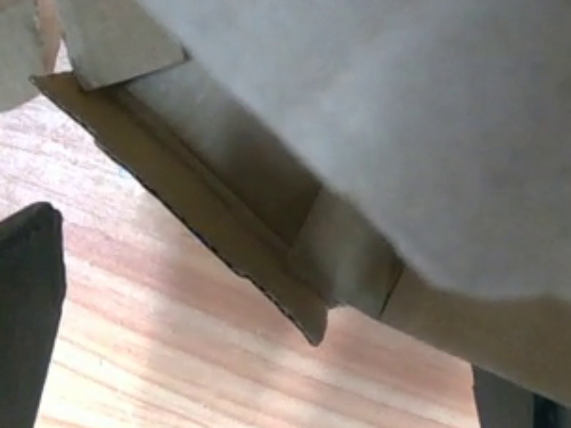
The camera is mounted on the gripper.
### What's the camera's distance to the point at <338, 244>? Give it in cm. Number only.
17.2

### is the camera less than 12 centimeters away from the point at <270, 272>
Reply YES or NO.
NO.

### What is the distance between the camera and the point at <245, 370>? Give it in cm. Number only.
19.2

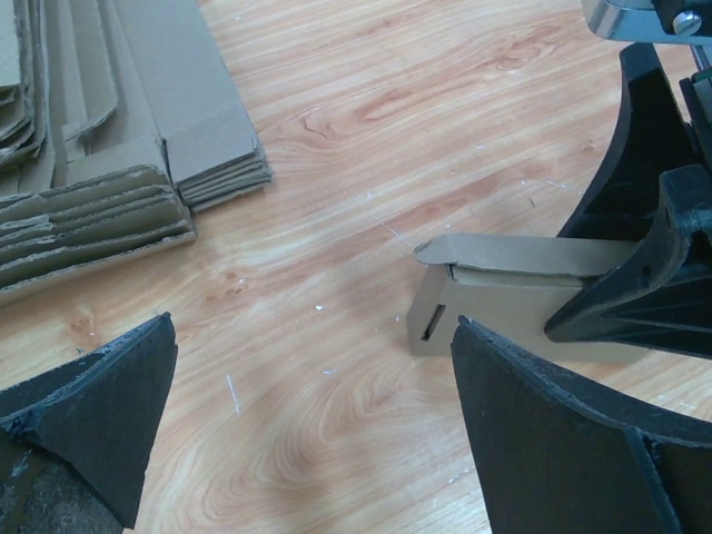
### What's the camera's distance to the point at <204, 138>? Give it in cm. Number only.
29.8

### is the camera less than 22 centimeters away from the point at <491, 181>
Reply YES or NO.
NO.

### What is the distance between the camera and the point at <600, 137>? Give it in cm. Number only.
37.6

